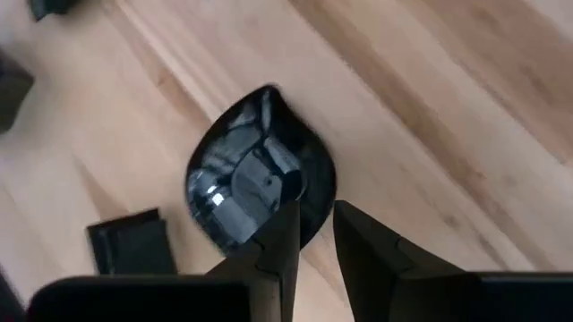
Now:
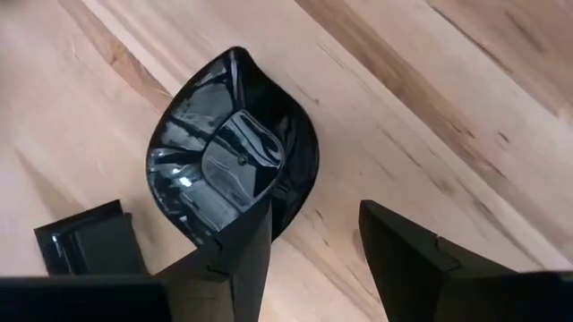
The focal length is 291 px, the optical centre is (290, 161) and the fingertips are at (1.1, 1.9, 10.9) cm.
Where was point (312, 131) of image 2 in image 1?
[330, 161]
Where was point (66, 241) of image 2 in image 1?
[111, 239]
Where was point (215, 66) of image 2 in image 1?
[246, 110]
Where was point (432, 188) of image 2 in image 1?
[440, 221]
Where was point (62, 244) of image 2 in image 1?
[108, 242]
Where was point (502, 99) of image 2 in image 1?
[513, 146]
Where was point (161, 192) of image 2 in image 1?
[197, 207]
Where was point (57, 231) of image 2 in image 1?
[104, 229]
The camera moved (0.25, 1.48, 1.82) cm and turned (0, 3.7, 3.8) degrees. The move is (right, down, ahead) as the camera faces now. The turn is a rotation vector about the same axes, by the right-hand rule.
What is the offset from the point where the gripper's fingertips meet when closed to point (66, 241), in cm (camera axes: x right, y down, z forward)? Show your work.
Match in image 1: (111, 239)
Lens distortion: small
With the camera's turn undone = (111, 239) rotated by (0, -3.7, -3.8) degrees = (90, 255)
Shift in x = 90 − 66 = 24 px
Pixels from centre = 90 − 290 = -200 px
Depth = (focal length × move right − pixels from centre × move ahead) ÷ shift = (291 × 0.25 − (-200) × 1.82) ÷ 24 = (72.75 − (-364)) ÷ 24 = 436.75 ÷ 24 = 18.2 cm
Right of the camera ≈ -14.2 cm
Down from the camera ≈ 5.1 cm
Offset = (right, down, depth) − fingertips = (-14.2, 5.1, 18.2) − (1.1, 1.9, 10.9) = (-15.3, 3.2, 7.3) cm
Between the fingers? no
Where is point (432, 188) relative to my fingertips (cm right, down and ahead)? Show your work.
Match in image 1: (440, 221)
Lens distortion: small
With the camera's turn undone = (440, 221) rotated by (0, -3.7, -3.8) degrees = (420, 210)
Shift in y = 210 − 188 = 22 px
Pixels from centre = 210 − 161 = 49 px
Depth = (focal length × move down − pixels from centre × move ahead) ÷ shift = (291 × 1.48 − 49 × 1.82) ÷ 22 = (430.68 − 89.18) ÷ 22 = 341.5 ÷ 22 = 15.5 cm
Right of the camera = (x − centre x) × depth ÷ focal length = (432 − 290) × 15.5 ÷ 291 = 7.6 cm
Down from the camera = (y − centre y) × depth ÷ focal length = (188 − 161) × 15.5 ÷ 291 = 1.4 cm
Offset = (right, down, depth) − fingertips = (7.6, 1.4, 15.5) − (1.1, 1.9, 10.9) = (6.5, -0.5, 4.6) cm
Between the fingers? no
